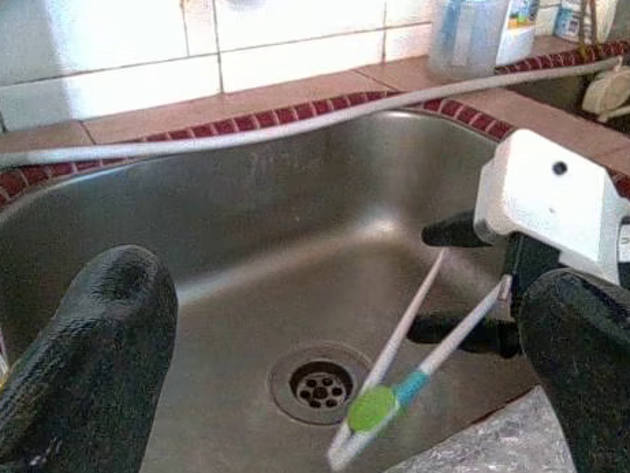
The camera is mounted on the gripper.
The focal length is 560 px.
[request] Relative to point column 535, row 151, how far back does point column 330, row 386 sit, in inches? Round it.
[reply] That's about 8 inches.
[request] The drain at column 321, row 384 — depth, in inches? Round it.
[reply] Somewhere near 18 inches.
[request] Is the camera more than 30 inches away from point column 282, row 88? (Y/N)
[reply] N
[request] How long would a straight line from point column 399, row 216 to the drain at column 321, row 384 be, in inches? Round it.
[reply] Close to 8 inches.
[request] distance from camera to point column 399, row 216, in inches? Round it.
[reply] Close to 22 inches.
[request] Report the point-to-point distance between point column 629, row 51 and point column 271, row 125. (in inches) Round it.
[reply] They're about 20 inches apart.
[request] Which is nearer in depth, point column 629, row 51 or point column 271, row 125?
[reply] Point column 271, row 125 sits closer.
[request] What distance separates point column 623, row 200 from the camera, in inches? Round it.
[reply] Around 10 inches.
